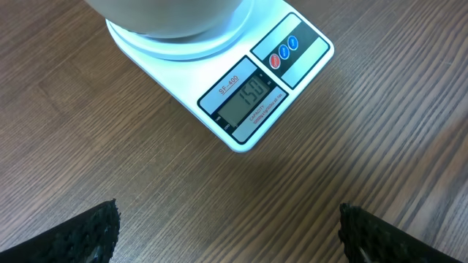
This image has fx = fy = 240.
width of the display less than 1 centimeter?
Nope.

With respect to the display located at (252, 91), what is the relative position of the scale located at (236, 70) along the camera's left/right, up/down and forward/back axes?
Left: 1.5 centimeters; up: 2.0 centimeters; forward: 0.2 centimeters.

